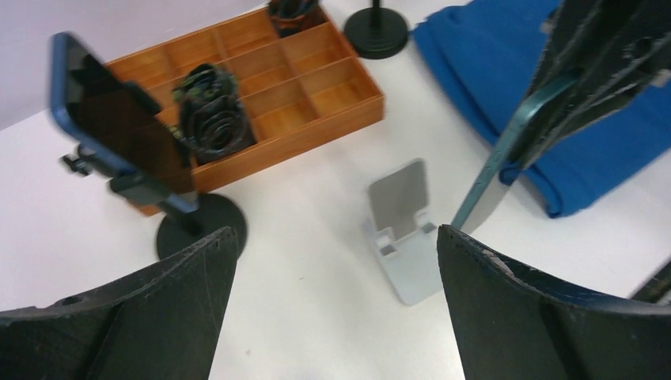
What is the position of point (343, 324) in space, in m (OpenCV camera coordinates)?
(0.003, 0.144, 0.366)

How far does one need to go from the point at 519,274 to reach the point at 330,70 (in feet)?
1.467

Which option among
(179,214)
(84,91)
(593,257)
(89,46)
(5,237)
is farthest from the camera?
(89,46)

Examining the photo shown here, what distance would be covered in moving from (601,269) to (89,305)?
0.461 m

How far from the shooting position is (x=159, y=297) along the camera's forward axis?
3.30 inches

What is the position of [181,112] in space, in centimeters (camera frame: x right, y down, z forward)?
(-19.3, -9.5, 41.3)

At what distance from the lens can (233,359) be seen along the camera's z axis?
35.7cm

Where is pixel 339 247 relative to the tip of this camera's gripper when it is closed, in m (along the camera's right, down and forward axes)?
(0.000, 0.048, 0.257)

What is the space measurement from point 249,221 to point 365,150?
179 millimetres

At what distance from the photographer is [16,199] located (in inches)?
18.35

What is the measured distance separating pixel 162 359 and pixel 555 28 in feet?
0.742

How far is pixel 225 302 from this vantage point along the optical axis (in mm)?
133

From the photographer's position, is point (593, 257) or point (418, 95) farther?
point (418, 95)

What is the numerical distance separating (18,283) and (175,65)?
368 mm

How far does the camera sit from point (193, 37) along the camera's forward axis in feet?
1.757

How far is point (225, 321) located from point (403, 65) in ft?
1.441

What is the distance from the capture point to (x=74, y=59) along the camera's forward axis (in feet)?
0.628

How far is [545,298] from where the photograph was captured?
0.238 feet

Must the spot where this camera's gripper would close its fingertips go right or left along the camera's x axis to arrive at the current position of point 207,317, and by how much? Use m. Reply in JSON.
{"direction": "left", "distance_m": 0.043}

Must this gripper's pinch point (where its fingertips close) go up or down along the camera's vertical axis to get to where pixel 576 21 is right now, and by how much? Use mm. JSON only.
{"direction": "up", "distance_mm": 105}

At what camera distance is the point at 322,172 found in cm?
45.5

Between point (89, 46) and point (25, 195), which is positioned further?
point (89, 46)

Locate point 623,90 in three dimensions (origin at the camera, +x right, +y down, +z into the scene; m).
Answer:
(0.165, -0.059, 0.197)

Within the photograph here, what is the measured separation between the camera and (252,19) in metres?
0.552

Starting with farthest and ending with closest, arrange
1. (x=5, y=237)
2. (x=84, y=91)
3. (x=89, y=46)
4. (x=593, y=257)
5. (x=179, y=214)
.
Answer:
(x=89, y=46)
(x=5, y=237)
(x=593, y=257)
(x=179, y=214)
(x=84, y=91)

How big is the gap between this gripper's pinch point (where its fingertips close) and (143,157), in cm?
16.4
